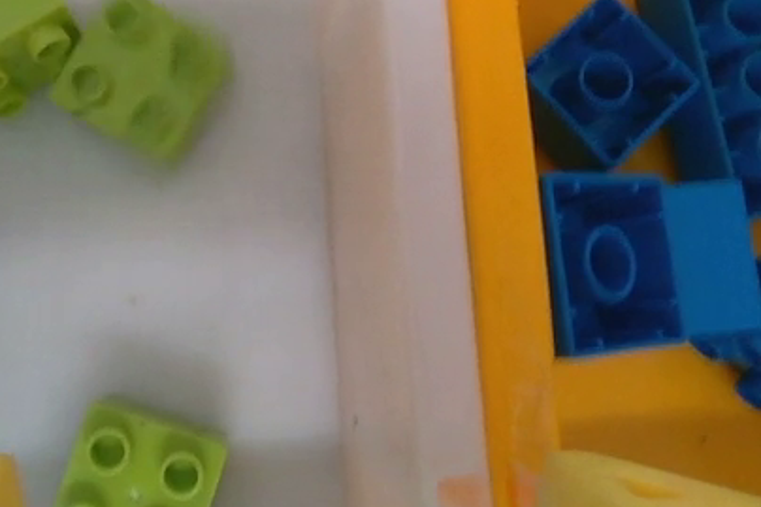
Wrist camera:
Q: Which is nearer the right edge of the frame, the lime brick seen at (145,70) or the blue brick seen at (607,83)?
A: the blue brick
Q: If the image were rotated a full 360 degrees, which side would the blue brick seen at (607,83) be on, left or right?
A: right
